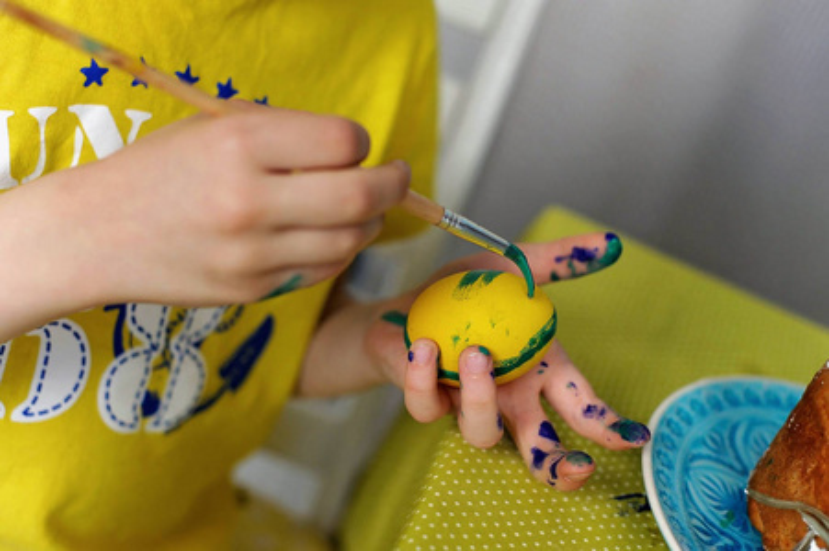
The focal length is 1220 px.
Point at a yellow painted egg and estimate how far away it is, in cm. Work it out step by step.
Position in the image: (484, 322)
Edge pixels: (408, 313), (554, 331)
Span in the image = sqrt((554 - 408)^2 + (331 - 313)^2) = 147 px
Physical span: about 5.5 cm
Distance = focal length * physical span / span in the image = 1220 * 5.5 / 147 = 45.6 cm
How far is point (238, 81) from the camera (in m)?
0.54
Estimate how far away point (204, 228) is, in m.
0.38
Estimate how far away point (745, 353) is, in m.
0.57
